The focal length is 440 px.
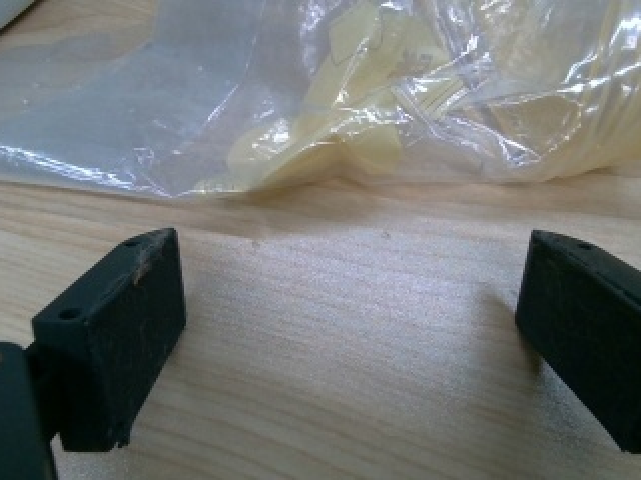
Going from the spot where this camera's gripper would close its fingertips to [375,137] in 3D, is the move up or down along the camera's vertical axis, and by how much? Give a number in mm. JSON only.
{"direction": "up", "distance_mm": 31}

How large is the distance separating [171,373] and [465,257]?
0.250ft

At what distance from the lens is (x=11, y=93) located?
5.28 inches

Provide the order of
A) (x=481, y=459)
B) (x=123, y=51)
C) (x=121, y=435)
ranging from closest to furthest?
(x=121, y=435) < (x=481, y=459) < (x=123, y=51)

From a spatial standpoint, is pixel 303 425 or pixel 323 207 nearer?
pixel 303 425

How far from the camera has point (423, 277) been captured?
10.9 centimetres

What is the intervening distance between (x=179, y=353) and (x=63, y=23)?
0.417 ft

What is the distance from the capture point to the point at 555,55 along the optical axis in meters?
0.107

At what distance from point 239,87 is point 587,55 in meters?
0.095

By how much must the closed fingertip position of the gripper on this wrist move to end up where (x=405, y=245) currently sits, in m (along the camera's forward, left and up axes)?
(0.000, -0.014, 0.005)

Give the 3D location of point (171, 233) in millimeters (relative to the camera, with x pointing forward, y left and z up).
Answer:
(86, 30, 1)

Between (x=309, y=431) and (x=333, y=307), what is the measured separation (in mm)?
28

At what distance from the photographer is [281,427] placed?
9.2cm

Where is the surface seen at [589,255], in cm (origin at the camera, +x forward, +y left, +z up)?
(7.7, -4.7, -0.3)

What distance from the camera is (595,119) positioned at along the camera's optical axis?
0.340ft

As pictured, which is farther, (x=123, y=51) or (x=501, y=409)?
(x=123, y=51)

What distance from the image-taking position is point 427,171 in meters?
0.113

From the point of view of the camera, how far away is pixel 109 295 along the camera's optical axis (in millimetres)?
65

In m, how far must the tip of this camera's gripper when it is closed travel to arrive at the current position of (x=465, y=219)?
0.034

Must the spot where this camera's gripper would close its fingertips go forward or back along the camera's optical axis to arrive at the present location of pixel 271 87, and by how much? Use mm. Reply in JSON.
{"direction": "forward", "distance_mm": 24}

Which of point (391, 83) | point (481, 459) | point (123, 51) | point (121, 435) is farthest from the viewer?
point (123, 51)

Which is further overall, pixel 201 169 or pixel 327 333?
pixel 201 169

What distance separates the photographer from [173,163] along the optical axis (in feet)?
0.404

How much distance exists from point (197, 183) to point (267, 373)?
0.056 m

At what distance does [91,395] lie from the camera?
0.204 feet

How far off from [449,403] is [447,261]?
3.4cm

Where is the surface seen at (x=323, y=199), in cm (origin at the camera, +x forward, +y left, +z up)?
(11.9, -0.1, 1.1)
